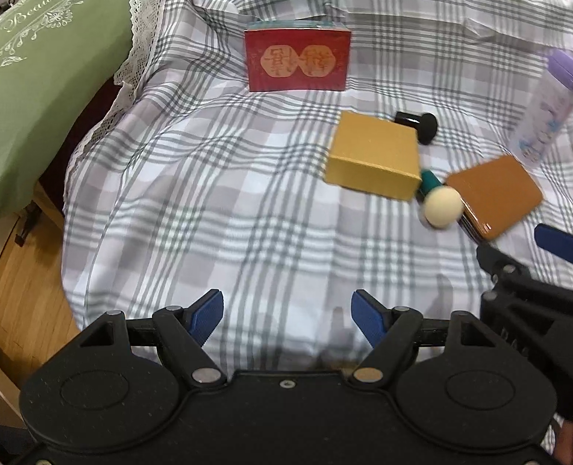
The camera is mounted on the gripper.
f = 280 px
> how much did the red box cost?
can't tell from the photo
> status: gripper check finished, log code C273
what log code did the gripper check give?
the log code is C273.
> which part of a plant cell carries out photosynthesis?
the chloroplast
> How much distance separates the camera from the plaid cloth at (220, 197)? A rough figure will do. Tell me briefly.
That's 25 cm.
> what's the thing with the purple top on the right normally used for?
holding a drink
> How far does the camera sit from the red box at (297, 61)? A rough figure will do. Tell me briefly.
The depth is 31 cm.
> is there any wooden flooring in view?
yes, some wooden floor shows on the left.
